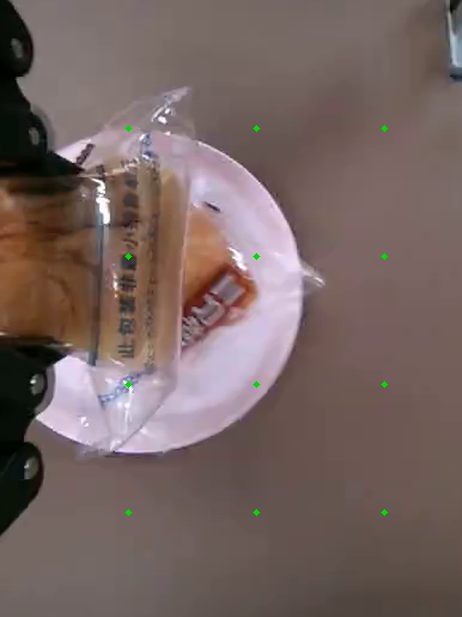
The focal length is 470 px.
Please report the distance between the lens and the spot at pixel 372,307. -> It's about 28.9 cm away.
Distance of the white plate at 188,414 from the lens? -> 27.1 cm from the camera.
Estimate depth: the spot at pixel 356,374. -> Maybe 28.7 cm.
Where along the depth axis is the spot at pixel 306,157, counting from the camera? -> Estimated at 29.2 cm.
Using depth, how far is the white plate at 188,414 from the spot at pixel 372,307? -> Looks like 13.1 cm.
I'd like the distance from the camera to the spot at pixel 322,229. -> That's 29.0 cm.
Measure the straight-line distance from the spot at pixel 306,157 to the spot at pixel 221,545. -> Close to 24.4 cm.
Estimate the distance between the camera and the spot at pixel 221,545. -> 28.1 cm.
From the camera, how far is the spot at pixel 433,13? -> I'd estimate 29.9 cm.
